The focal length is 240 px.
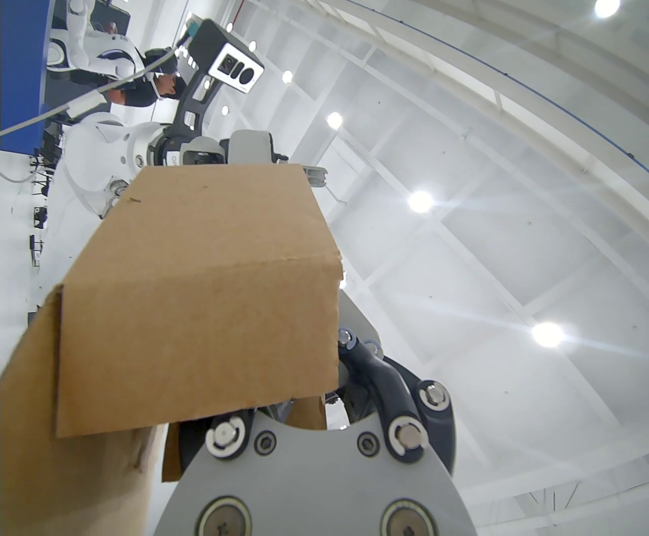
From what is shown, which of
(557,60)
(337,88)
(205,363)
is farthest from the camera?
(337,88)

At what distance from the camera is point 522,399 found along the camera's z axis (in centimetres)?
368.5

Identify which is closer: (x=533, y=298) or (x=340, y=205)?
(x=533, y=298)

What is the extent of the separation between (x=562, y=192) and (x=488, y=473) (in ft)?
15.763

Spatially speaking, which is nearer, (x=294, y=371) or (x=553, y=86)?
(x=294, y=371)

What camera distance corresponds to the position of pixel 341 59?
5.225 meters

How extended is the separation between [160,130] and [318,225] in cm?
25.1

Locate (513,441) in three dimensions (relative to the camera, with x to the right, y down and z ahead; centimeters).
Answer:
(326.5, 275.9, 372.2)

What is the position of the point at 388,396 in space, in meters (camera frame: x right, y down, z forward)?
(0.022, 0.037, 0.073)

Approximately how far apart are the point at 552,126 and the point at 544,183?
2.813ft

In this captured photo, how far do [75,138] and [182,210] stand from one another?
27.3cm

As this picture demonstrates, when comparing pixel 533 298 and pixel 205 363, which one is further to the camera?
pixel 533 298

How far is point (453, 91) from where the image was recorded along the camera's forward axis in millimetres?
4134

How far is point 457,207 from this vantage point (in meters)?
4.399

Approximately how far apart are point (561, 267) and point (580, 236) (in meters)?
0.522

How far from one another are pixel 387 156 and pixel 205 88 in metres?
5.778

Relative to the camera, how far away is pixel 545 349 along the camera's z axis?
11.680 feet

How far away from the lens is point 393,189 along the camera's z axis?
5.230 metres

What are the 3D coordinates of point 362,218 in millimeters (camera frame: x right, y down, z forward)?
(1094, -1319, 5709)

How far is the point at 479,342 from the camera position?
4.250 metres

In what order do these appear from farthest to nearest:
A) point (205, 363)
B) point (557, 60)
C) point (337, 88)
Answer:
point (337, 88) → point (557, 60) → point (205, 363)

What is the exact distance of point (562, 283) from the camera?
11.565 feet

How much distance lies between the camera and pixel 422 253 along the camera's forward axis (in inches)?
193.67
